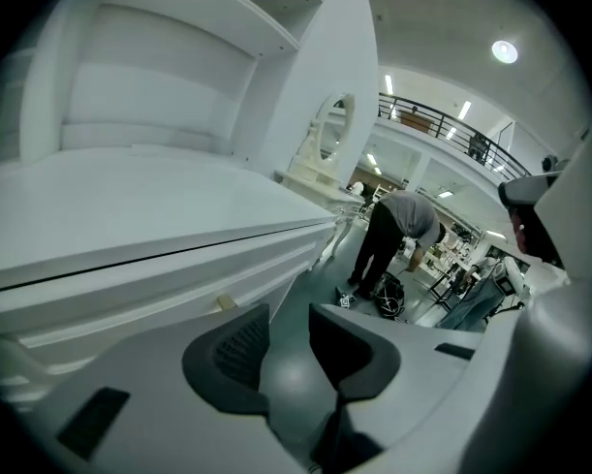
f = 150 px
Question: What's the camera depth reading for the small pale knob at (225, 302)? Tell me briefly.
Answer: Roughly 15.8 centimeters from the viewpoint.

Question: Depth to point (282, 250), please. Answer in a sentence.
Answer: I'd estimate 23.6 centimeters.

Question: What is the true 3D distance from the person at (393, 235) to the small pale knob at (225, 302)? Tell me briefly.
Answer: Roughly 124.9 centimeters.

